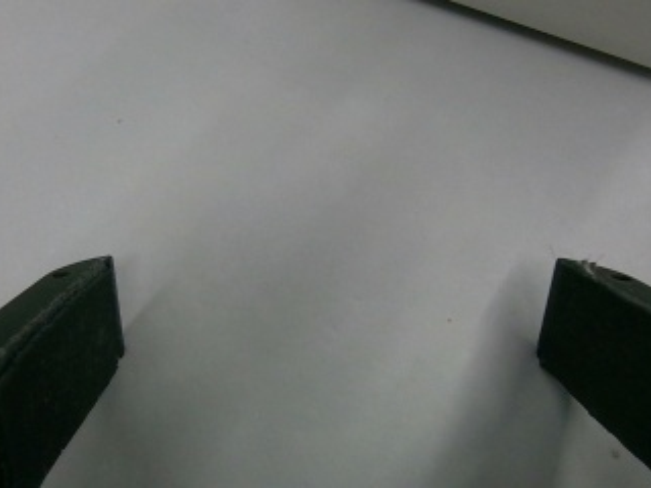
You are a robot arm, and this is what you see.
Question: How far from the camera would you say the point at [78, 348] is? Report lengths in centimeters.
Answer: 7.0 cm

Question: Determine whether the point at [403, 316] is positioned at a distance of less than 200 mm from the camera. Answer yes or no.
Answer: Yes

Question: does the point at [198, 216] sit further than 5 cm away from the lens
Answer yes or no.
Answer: Yes

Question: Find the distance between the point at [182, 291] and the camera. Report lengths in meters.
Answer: 0.110 m

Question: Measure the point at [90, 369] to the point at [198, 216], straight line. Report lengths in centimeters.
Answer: 5.4 cm

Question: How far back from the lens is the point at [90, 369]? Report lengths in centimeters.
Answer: 7.5 cm

